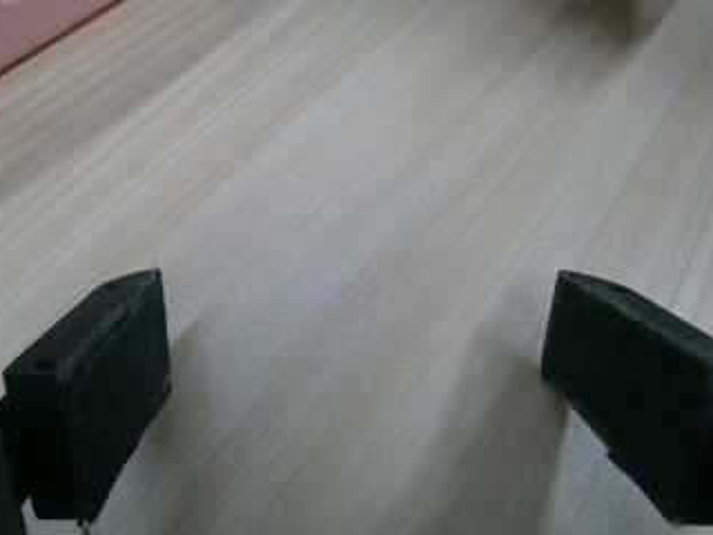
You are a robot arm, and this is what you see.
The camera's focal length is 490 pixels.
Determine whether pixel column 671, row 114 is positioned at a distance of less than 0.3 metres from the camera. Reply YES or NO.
YES.
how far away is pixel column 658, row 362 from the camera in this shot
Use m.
Approximately 0.066 metres.
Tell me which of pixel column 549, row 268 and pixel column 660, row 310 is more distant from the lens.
Pixel column 549, row 268.
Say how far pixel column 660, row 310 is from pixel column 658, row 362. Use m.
Approximately 0.010 metres.
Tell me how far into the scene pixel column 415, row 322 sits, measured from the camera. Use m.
Approximately 0.111 metres.
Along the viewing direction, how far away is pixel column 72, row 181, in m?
Approximately 0.121 metres.
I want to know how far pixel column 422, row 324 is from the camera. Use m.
Approximately 0.111 metres.
